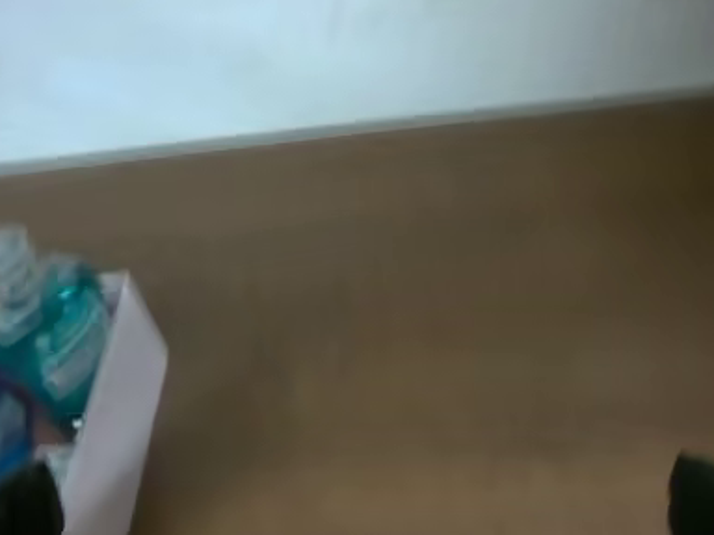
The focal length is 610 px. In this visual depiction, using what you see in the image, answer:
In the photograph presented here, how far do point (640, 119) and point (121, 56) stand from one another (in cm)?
54.3

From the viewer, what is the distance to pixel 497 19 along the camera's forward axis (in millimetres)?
598

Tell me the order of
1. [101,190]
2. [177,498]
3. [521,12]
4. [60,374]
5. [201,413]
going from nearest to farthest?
[60,374]
[177,498]
[201,413]
[521,12]
[101,190]

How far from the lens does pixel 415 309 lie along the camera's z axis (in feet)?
1.621

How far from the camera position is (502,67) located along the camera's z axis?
639 millimetres

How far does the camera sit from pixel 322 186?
615 millimetres

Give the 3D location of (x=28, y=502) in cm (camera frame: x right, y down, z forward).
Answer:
(-4.7, 3.4, 8.5)

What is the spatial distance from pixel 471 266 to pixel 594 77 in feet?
0.952

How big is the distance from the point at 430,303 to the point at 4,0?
48.1 centimetres

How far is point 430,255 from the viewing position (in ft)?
1.754

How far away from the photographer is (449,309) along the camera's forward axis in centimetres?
49.1

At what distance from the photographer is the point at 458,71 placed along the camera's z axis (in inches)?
25.15

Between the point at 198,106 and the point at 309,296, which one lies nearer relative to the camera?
the point at 309,296

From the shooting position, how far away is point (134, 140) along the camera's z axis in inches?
26.62

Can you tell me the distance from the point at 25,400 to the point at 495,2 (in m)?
0.539

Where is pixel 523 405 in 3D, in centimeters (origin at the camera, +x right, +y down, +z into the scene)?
(11.7, 9.8, 42.6)

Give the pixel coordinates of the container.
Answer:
(114, 422)

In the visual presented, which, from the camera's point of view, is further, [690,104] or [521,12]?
[690,104]
